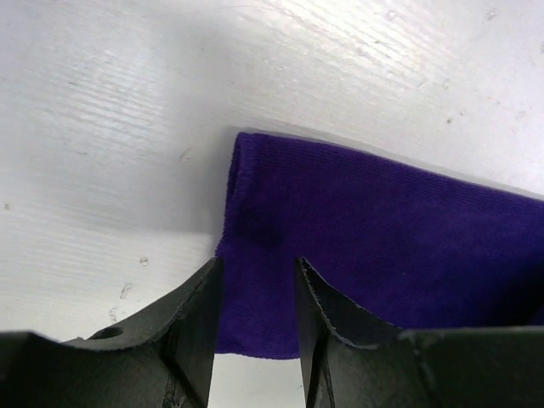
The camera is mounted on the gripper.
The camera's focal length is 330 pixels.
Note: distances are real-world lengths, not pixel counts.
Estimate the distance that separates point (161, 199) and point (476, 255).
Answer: 7.4in
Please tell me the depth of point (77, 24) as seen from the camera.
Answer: 4.5in
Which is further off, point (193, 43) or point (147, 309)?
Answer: point (193, 43)
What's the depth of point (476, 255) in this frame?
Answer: 8.1in
